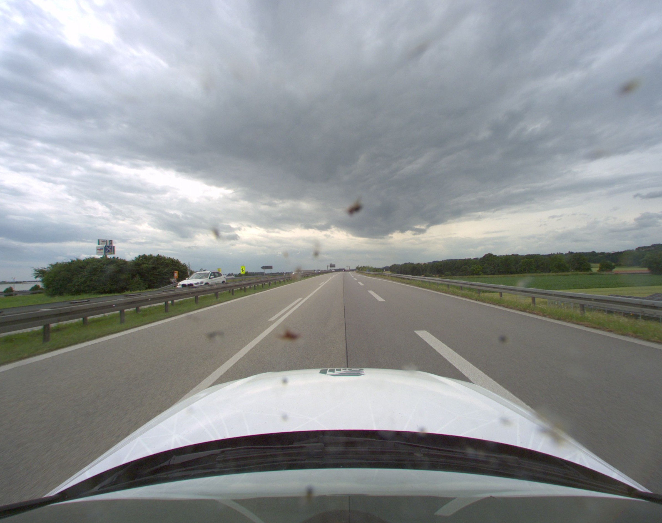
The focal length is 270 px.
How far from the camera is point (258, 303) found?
12187 mm

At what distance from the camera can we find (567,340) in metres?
5.28

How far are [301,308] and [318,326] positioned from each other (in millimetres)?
3179

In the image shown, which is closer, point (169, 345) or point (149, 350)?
point (149, 350)

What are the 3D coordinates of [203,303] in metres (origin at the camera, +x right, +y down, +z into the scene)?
(-5.68, 1.87, 12.20)

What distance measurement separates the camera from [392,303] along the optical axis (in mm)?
11558

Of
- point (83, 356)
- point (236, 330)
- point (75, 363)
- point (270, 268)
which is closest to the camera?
point (75, 363)

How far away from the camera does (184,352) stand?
4924 millimetres

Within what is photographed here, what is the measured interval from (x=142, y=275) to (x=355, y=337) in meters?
48.3

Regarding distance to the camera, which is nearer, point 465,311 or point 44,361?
point 44,361

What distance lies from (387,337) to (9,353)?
24.4 ft

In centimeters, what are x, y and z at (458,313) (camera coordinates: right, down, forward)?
(413, 167, 857)

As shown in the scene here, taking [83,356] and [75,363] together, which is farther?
[83,356]

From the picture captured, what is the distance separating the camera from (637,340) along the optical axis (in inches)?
201

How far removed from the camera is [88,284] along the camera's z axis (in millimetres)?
37620

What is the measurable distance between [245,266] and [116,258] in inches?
1272

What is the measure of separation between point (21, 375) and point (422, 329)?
729 centimetres

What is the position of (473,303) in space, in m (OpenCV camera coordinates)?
(5.86, 1.71, 10.90)

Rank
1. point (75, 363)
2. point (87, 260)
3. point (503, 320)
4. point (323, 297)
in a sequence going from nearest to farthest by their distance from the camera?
1. point (75, 363)
2. point (503, 320)
3. point (323, 297)
4. point (87, 260)

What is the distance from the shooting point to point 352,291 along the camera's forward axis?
17.5 m

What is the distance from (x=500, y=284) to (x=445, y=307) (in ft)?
10.0

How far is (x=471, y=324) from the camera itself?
6.98 meters

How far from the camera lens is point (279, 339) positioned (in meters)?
5.76
